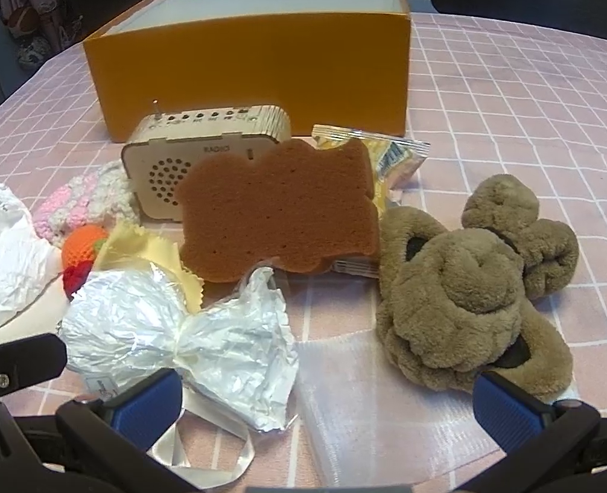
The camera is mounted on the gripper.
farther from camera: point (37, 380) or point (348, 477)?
I'd go with point (348, 477).
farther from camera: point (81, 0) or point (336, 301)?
I'd go with point (81, 0).
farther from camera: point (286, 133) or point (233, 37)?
I'd go with point (233, 37).
